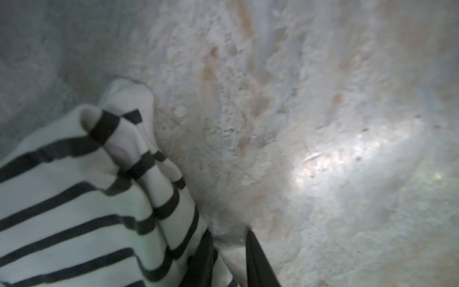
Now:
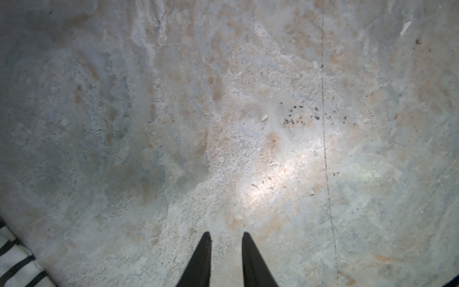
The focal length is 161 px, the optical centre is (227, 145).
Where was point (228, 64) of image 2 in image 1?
out of view
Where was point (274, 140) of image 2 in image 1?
out of view
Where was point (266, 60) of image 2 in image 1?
out of view
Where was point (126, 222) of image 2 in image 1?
[231, 253]
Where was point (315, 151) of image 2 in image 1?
out of view
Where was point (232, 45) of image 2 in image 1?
out of view
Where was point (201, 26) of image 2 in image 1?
out of view
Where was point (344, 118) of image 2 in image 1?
out of view
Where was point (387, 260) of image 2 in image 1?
out of view
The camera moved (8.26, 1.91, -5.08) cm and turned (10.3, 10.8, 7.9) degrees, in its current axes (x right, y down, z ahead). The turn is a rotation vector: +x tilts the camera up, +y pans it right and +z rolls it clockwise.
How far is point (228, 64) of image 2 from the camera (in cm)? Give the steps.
In image 1: out of view, so can't triangulate
Estimated depth ≈ 12.1 cm
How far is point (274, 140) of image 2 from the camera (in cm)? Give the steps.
In image 1: out of view, so can't triangulate
Estimated depth ≈ 13.7 cm
